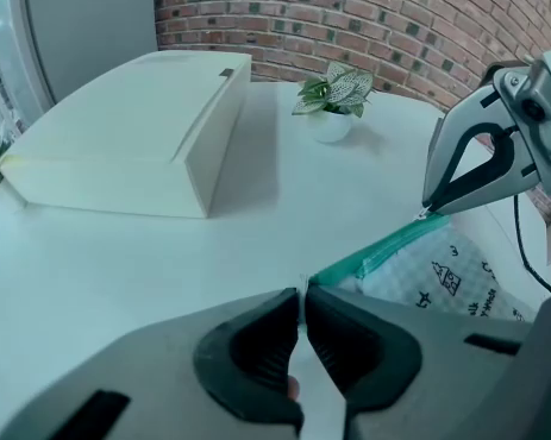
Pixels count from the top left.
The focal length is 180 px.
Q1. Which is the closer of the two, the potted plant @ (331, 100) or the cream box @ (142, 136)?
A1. cream box

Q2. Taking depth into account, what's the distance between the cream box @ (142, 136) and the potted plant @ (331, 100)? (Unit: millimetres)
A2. 169

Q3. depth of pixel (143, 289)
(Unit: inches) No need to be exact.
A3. 4

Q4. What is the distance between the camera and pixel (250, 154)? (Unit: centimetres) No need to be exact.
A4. 18

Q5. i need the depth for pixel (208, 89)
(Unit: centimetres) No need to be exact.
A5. 14

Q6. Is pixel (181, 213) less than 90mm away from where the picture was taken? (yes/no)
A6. No.

